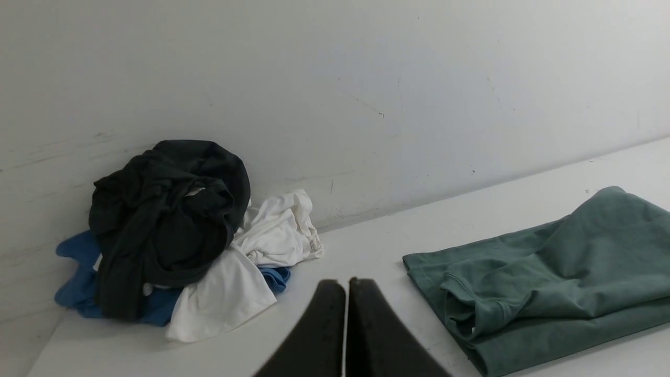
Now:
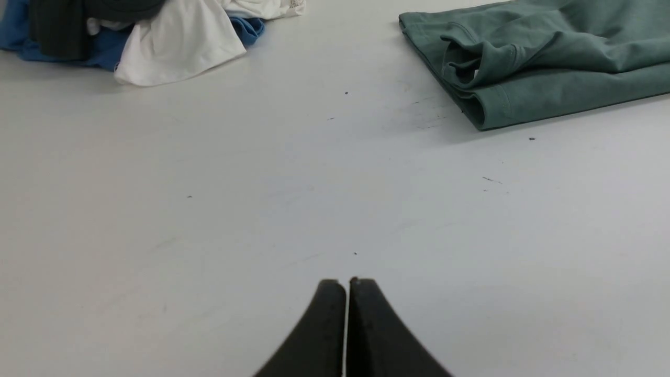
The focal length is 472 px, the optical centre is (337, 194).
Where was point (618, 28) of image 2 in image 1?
[587, 271]
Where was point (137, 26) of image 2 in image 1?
[186, 288]
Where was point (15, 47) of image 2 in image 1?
[77, 306]
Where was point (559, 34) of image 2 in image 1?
[535, 293]
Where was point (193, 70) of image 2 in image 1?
[233, 323]
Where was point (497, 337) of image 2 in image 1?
out of view
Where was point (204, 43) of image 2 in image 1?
[242, 298]
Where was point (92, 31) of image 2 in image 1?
[146, 292]
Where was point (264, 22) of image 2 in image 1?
[289, 268]
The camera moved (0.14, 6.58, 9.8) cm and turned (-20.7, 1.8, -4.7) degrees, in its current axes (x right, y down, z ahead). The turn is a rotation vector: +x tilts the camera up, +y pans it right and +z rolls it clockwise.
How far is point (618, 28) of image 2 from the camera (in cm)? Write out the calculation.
Same point in image 1: (587, 271)
Lens distortion: small
Without the rotation = (587, 271) rotated by (20.7, -1.8, 4.7) degrees = (568, 118)
Disparity in y = 118 - 28 = 90 px
Pixels from centre = 118 - 194 = -76 px
Depth = (focal length · move down - pixels from centre · move ahead) / disparity = (472 · 6.58 - (-76) · 9.8) / 90 = (3105.76 - (-744.8)) / 90 = 3850.56 / 90 = 42.8 cm
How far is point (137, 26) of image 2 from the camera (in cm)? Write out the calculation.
Same point in image 1: (186, 288)
Lens distortion: small
Without the rotation = (186, 288) rotated by (20.7, -1.8, 4.7) degrees = (169, 102)
Disparity in y = 102 - 26 = 76 px
Pixels from centre = 102 - 194 = -92 px
Depth = (focal length · move down - pixels from centre · move ahead) / disparity = (472 · 6.58 - (-92) · 9.8) / 76 = (3105.76 - (-901.6)) / 76 = 4007.36 / 76 = 52.7 cm
